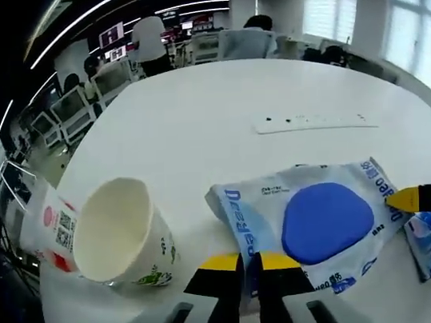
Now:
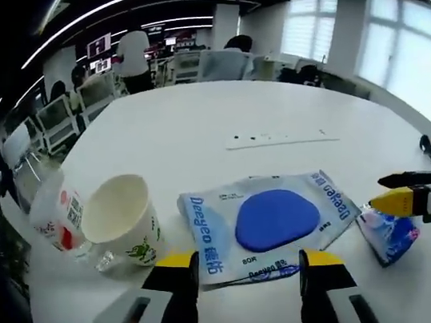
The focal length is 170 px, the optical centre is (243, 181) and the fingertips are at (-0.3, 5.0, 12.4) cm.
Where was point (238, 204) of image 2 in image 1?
[284, 200]
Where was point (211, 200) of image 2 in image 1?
[251, 195]
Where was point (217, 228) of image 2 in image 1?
[260, 233]
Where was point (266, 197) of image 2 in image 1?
[315, 192]
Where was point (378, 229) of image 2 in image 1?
[424, 240]
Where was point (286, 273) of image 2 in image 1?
[340, 289]
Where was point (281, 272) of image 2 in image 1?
[334, 288]
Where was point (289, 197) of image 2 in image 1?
[339, 192]
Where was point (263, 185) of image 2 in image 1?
[311, 177]
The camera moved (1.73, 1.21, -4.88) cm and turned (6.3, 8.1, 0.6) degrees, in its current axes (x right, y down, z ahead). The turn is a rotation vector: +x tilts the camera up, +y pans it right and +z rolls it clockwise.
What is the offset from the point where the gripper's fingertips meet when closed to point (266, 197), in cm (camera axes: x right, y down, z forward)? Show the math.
In image 1: (315, 192)
Lens distortion: too large to triangulate
Depth ≈ 21.4 cm
Right of the camera = (x - centre x) * depth / focal length = (266 - 243) * 21.4 / 170 = 2.9 cm
Down from the camera = (y - centre y) * depth / focal length = (197 - 181) * 21.4 / 170 = 2.0 cm
Offset = (right, down, depth) - fingertips = (2.9, 2.0, 21.4) - (-0.3, 5.0, 12.4) = (3.2, -3.0, 9.0) cm
Between the fingers? no
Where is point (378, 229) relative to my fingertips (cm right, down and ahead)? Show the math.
In image 1: (424, 240)
Lens distortion: too large to triangulate
Depth ≈ 16.6 cm
Right of the camera ≈ 18.1 cm
Down from the camera ≈ 6.5 cm
Offset = (right, down, depth) - fingertips = (18.1, 6.5, 16.6) - (-0.3, 5.0, 12.4) = (18.4, 1.5, 4.2) cm
Between the fingers? no
